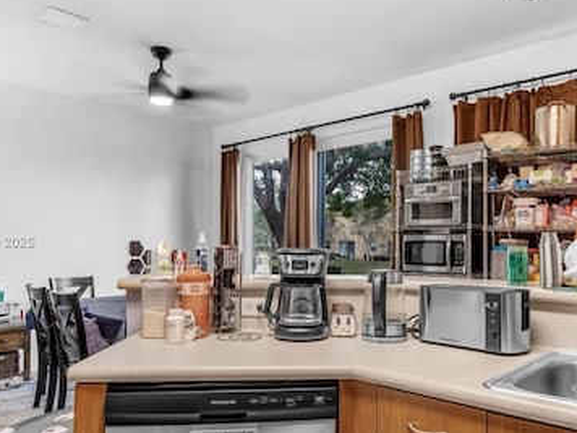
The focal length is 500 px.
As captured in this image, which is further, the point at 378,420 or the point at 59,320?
the point at 59,320

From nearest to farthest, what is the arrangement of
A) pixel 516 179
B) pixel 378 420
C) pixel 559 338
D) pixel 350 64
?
pixel 378 420 < pixel 559 338 < pixel 516 179 < pixel 350 64

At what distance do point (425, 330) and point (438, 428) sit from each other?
52cm

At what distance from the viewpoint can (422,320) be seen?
1685 mm

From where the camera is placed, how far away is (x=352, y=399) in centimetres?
137

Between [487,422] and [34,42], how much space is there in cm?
389

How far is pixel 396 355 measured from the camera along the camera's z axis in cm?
148

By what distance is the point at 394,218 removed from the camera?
374 cm

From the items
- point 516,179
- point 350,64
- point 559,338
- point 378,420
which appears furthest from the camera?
point 350,64

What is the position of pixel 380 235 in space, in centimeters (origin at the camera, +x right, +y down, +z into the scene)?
(86, 18, 449)

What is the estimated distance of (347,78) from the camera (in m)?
4.31

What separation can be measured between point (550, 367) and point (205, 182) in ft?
16.8

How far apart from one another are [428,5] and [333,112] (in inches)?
76.9

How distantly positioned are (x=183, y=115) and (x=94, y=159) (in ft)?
3.54

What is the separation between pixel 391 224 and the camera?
13.5 feet

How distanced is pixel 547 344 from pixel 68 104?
4.82m

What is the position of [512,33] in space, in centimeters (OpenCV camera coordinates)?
(151, -123, 324)

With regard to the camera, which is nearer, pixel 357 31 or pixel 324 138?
pixel 357 31

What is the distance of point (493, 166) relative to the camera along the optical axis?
3336mm

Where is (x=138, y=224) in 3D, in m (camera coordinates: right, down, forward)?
(-1.56, 0.10, 5.48)

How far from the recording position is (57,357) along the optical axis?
3362mm

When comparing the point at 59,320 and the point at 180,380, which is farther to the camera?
the point at 59,320

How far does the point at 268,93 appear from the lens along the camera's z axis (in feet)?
15.7
